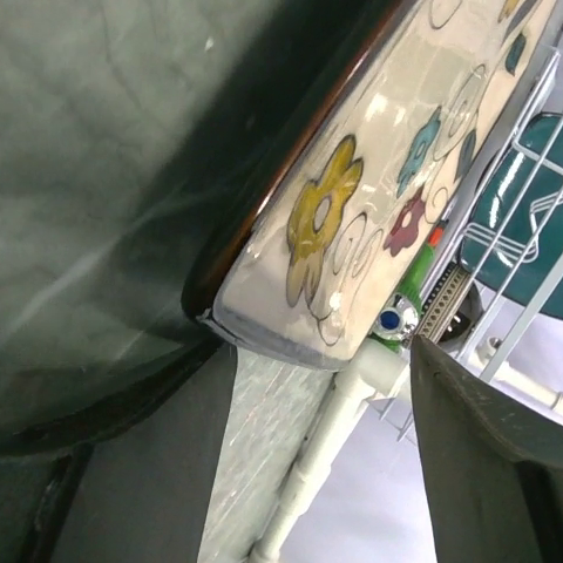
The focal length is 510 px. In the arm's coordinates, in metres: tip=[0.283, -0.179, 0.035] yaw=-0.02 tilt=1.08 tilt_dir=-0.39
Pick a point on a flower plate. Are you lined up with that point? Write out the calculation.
Flower plate: at (361, 224)
Where the gripper would land, going straight down: (249, 303)
Error right in the picture ≈ 0.038 m
Error up in the picture ≈ 0.005 m
Picture right, in the arm's axes = (cos(yaw), sin(yaw)) = (cos(-0.02), sin(-0.02)) = (1.000, -0.020)
Picture up, in the arm's axes = (-sin(yaw), cos(yaw)) = (0.020, 1.000)
Move = error right * picture right + error up * picture up = 0.038 * (1.000, -0.020) + 0.005 * (0.020, 1.000) = (0.038, 0.004) m
Target = tip + move = (0.283, -0.179) + (0.038, 0.004) = (0.321, -0.175) m
Distance to move = sqrt(0.038^2 + 0.004^2) = 0.038 m
Lined up (within 0.02 m)? 0.038 >= 0.02, so no
